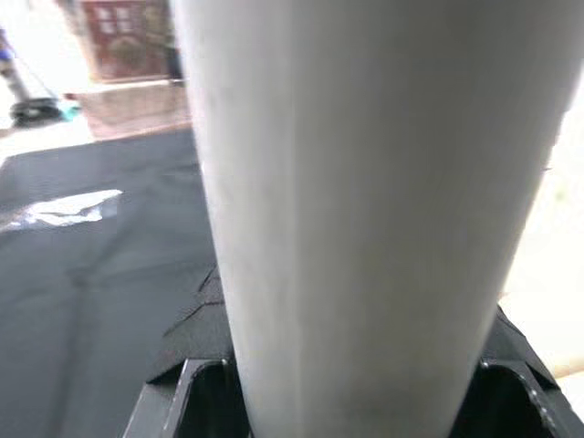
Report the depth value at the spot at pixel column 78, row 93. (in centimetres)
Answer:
~88.9 centimeters
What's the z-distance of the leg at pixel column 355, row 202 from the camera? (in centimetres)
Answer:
~4.8 centimeters
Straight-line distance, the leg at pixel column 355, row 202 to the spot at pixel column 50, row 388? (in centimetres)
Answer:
~24.6 centimeters
